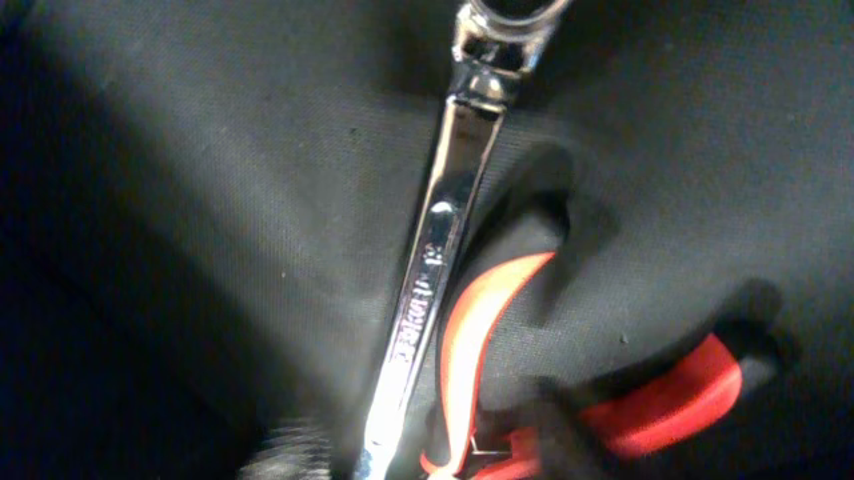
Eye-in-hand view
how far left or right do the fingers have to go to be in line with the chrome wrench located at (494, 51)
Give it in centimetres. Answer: 1.3 cm to the right.
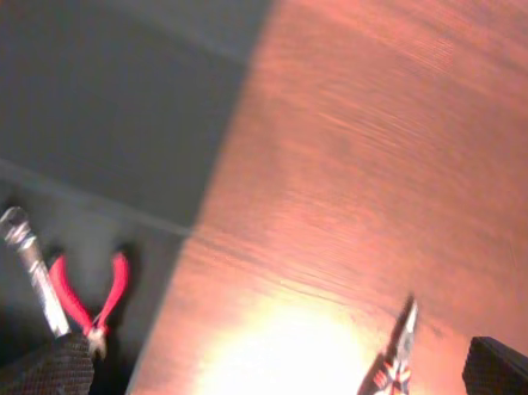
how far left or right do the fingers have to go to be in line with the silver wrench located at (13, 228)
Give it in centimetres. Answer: 23.5 cm to the left.
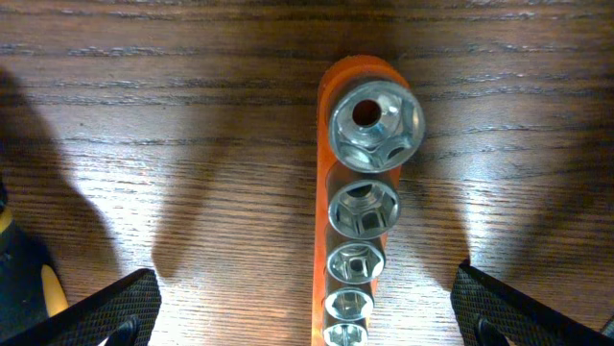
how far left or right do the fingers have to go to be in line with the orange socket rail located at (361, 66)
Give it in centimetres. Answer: 1.1 cm to the right.
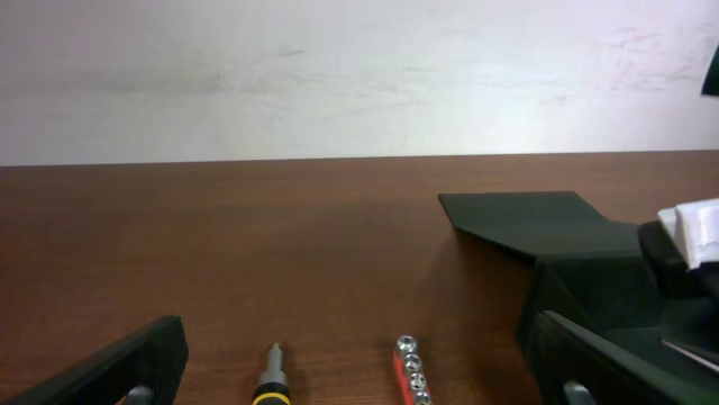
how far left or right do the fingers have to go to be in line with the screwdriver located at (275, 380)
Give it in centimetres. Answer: 5.7 cm to the left.
